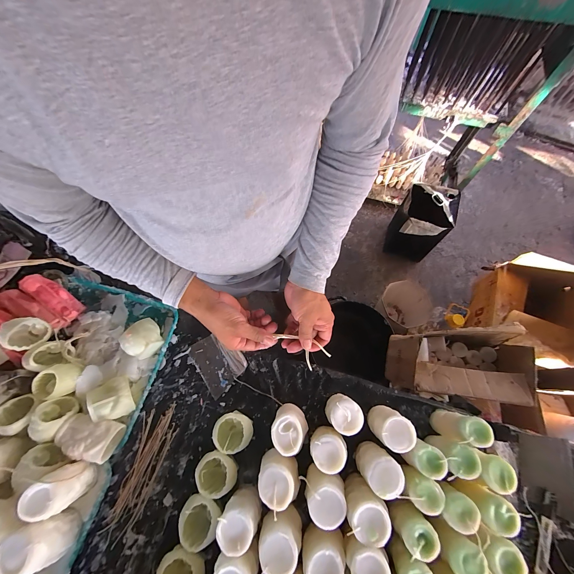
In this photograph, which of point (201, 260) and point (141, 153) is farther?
point (201, 260)

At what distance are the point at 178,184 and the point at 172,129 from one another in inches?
2.08

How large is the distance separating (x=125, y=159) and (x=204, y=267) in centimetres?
18.3

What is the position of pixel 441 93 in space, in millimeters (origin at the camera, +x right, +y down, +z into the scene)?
(615, -772, 973)

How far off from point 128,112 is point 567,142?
2357 mm

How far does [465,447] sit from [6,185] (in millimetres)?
717

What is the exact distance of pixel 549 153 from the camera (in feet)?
4.927

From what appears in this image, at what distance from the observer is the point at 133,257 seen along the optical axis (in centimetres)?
36.9

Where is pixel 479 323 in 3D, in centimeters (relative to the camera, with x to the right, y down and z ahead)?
(78.6, 14.8, 99.7)

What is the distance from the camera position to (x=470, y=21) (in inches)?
30.83

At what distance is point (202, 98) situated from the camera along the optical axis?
17.2 cm

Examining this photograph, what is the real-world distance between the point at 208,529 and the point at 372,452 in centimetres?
31.5

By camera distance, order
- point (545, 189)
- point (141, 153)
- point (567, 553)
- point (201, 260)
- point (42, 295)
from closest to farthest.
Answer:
point (141, 153) < point (201, 260) < point (567, 553) < point (42, 295) < point (545, 189)

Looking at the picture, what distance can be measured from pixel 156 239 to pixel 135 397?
1.379 ft

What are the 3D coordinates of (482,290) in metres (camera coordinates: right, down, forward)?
(0.841, 0.017, 1.049)

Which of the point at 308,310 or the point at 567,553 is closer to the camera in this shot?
the point at 308,310

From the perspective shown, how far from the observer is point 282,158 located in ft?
0.762

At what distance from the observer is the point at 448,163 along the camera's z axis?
1.374 meters

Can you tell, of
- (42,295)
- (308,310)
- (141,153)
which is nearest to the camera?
(141,153)

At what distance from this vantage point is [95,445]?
47.8 cm

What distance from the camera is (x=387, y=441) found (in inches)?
16.68

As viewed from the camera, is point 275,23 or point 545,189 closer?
point 275,23

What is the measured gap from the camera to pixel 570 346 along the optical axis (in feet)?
2.835
